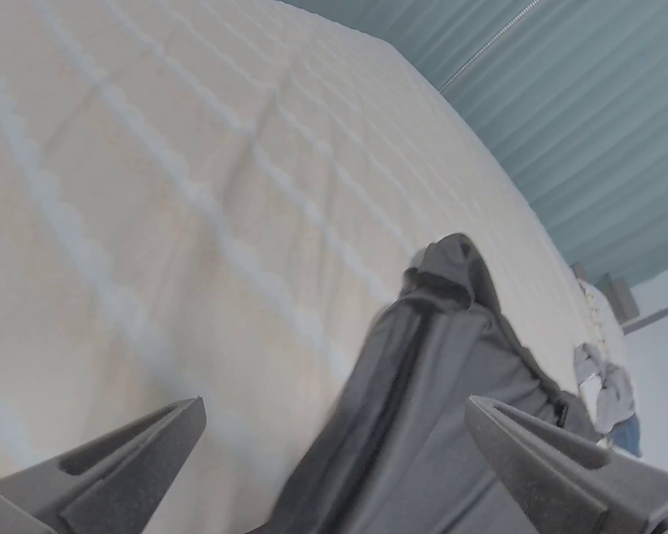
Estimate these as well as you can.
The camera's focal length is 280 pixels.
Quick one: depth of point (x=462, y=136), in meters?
Roughly 0.809m.
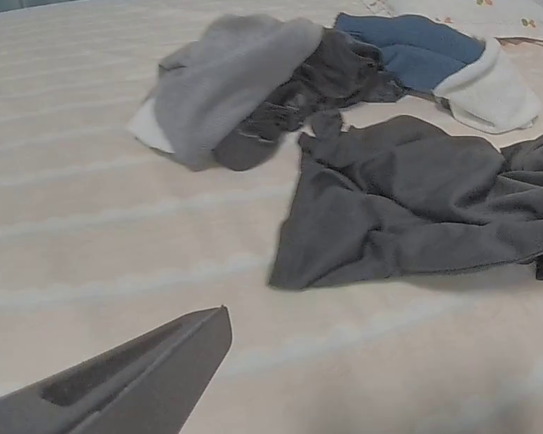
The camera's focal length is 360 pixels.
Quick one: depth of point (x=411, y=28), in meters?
Roughly 0.409m.
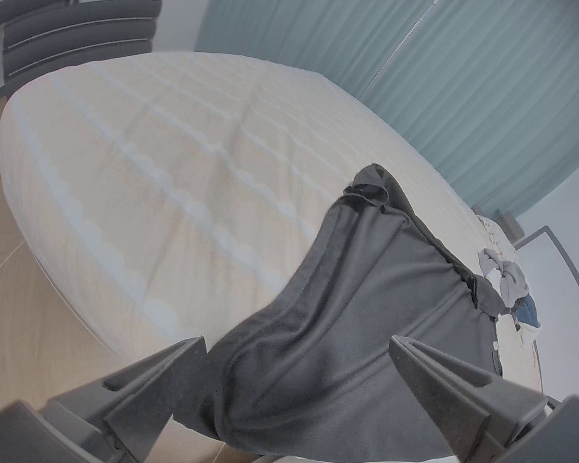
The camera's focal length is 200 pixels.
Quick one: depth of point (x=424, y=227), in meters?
Roughly 0.325m.
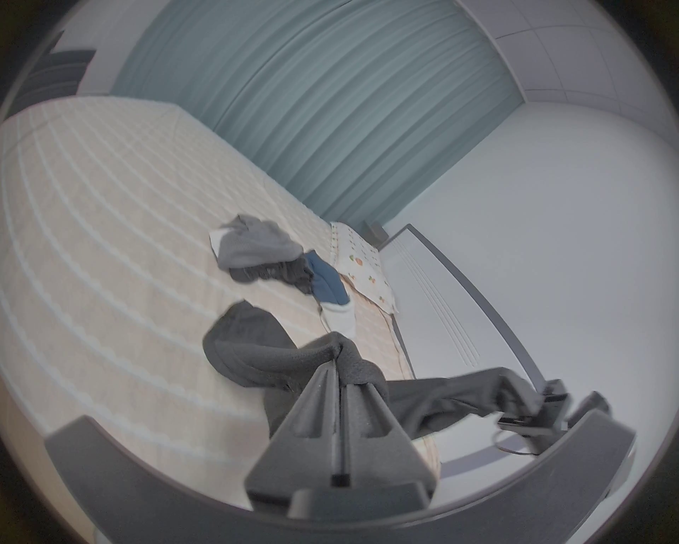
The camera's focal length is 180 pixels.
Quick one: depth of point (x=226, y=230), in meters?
Roughly 0.433m.
